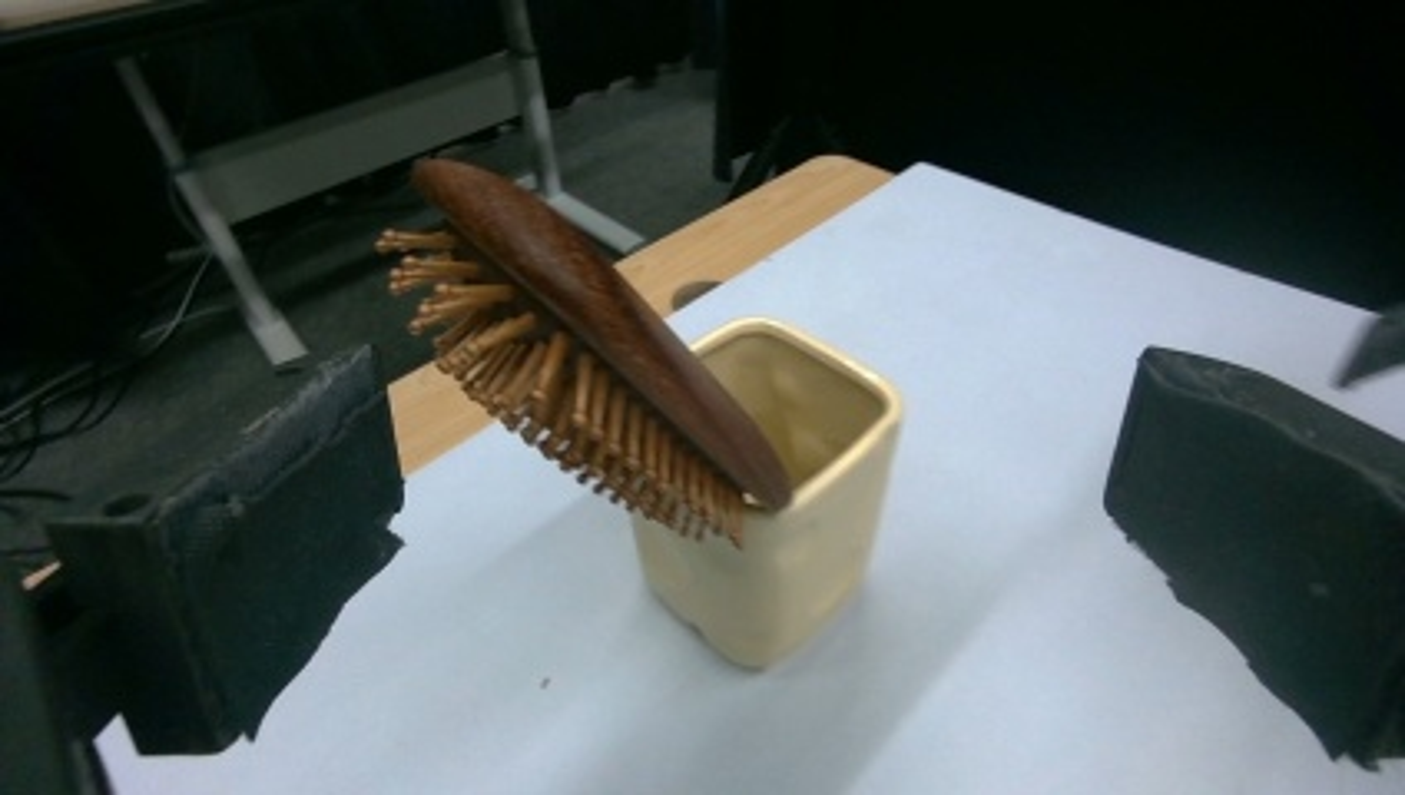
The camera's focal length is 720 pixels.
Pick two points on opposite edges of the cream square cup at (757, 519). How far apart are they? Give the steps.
Real size ≈ 13.0 cm
Endpoints: (713, 647), (821, 341)
Apparent size = √((821 - 713)² + (647 - 341)²) = 324 px
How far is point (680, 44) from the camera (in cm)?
230.3
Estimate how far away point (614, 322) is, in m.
0.154
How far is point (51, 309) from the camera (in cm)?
120.8
